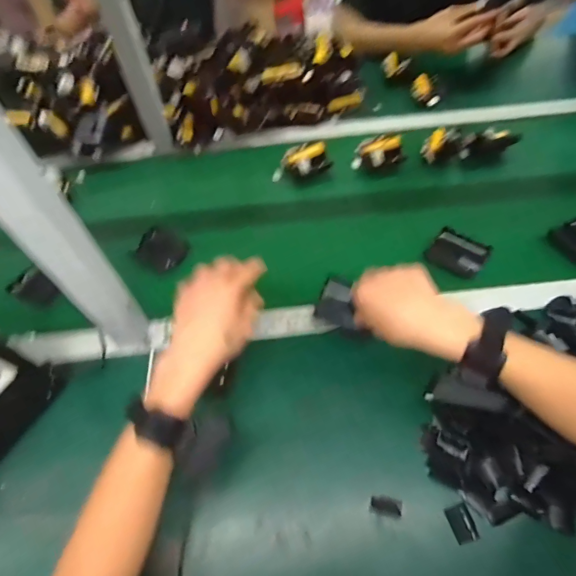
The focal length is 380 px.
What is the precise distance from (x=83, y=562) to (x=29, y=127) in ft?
2.445

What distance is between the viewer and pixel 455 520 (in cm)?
39.1

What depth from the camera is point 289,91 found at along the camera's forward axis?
74.4 cm

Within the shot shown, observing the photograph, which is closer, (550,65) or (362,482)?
(362,482)

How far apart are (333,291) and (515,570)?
0.345 m

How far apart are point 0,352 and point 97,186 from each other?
53.3cm

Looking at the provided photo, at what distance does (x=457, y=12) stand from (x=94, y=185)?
83.9cm

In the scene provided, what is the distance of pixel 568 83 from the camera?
966 mm

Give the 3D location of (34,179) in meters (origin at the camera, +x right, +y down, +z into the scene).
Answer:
(-0.208, -0.089, 0.312)

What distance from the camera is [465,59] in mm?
865

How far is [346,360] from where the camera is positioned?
1.788 feet

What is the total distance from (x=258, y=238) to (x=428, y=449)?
1.421 feet

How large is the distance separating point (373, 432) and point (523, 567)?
202 mm

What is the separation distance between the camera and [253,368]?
0.523 m

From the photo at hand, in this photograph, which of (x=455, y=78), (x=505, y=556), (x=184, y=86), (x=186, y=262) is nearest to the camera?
(x=505, y=556)

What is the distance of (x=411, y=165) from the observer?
0.702m

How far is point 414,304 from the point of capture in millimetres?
401

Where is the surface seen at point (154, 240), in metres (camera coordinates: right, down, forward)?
(-0.218, -0.078, 0.620)

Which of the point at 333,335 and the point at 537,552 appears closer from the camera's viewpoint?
the point at 537,552

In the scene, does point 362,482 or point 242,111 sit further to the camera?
point 242,111

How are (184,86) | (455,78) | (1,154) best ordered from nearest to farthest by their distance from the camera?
(1,154) < (184,86) < (455,78)

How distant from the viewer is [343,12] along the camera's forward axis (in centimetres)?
93.3

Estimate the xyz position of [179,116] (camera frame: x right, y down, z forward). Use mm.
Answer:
(-214, -338, 745)
